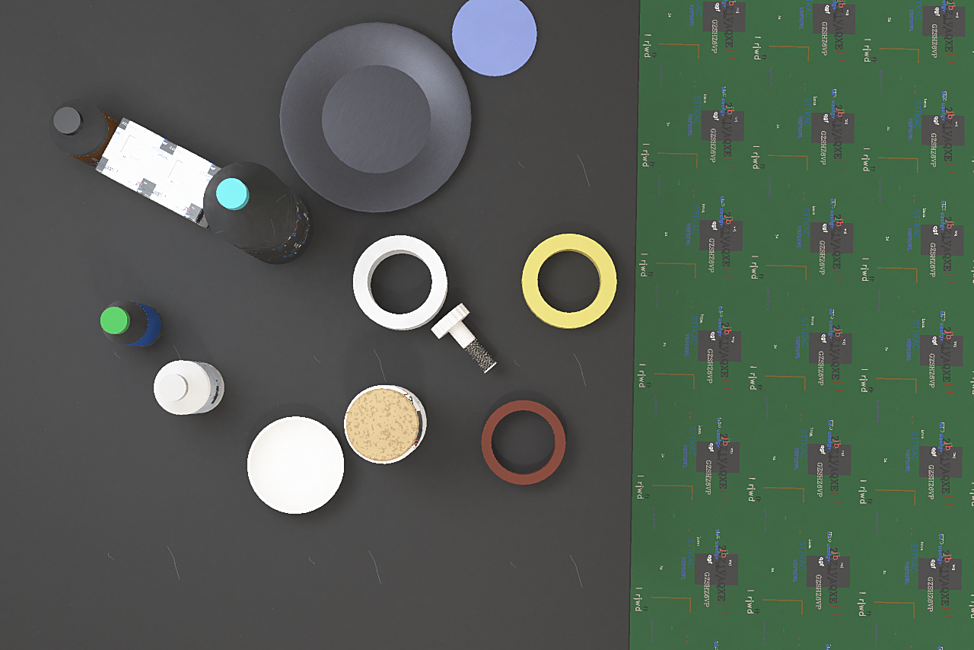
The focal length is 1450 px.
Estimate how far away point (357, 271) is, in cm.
169.1
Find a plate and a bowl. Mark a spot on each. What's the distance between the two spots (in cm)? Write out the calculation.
Plate: at (375, 117), depth ≈ 174.3 cm
Bowl: at (295, 465), depth ≈ 172.5 cm
Gap in the image plane ≈ 42.8 cm
Depth gap = 174.3 - 172.5 = 1.8 cm
Distance = √(gap in the image plane² + depth gap²) = √(42.8² + 1.8²) = 42.8 cm
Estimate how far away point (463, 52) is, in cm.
174.7
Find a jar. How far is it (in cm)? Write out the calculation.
Position in the image: (385, 423)
Edges: (344, 424), (425, 424)
Span in the image = 425 - 344 = 81 px
Actual span ≈ 9.1 cm
Depth = focal length × actual span / span in the image = 1450 × 9.1 / 81 = 162.9 cm
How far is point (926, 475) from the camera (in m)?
2.66
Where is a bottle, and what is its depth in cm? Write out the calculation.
Position in the image: (189, 387)
Edges: (189, 361), (189, 413)
Span in the image = 413 - 361 = 52 px
Actual span ≈ 5.9 cm
Depth = focal length × actual span / span in the image = 1450 × 5.9 / 52 = 164.5 cm
